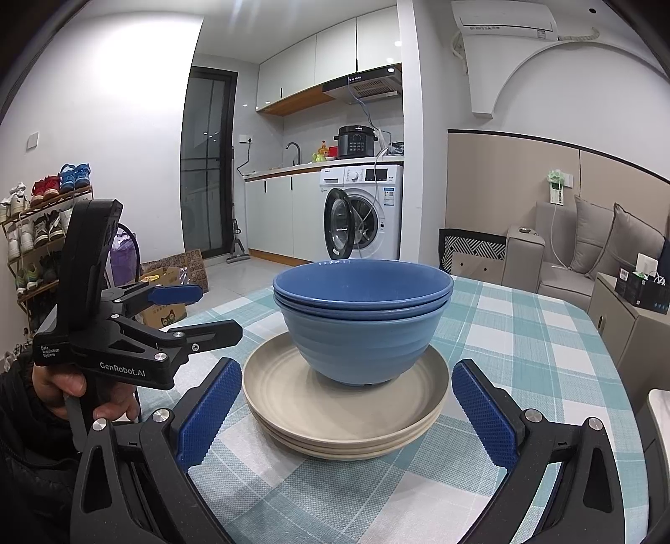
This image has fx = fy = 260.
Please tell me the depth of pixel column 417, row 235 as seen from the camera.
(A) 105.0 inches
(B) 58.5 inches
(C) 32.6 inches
(B) 58.5 inches
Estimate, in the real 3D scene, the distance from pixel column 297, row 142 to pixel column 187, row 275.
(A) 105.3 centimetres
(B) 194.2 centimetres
(B) 194.2 centimetres
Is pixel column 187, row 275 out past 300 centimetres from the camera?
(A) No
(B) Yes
(A) No
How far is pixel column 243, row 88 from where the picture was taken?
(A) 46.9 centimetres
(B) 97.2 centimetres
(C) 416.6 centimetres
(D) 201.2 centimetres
(D) 201.2 centimetres
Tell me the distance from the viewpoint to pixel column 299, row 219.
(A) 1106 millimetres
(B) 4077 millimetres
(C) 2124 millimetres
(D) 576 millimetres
(C) 2124 millimetres
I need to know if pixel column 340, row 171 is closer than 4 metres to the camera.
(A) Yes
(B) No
(A) Yes
